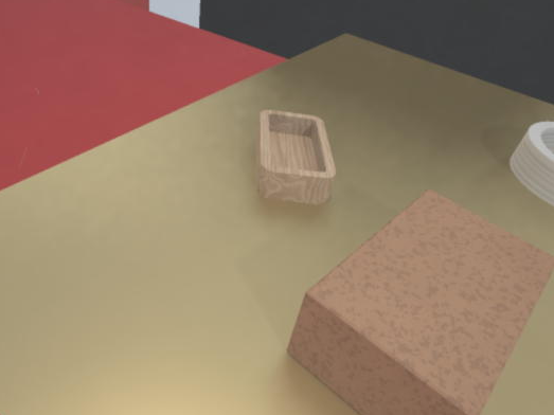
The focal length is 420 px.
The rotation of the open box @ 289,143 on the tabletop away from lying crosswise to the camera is 88°.
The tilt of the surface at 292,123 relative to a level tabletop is 90°.
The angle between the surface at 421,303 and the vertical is 90°.
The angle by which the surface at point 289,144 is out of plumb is 90°.
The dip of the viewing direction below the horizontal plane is 38°.
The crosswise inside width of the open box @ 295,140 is 3cm.
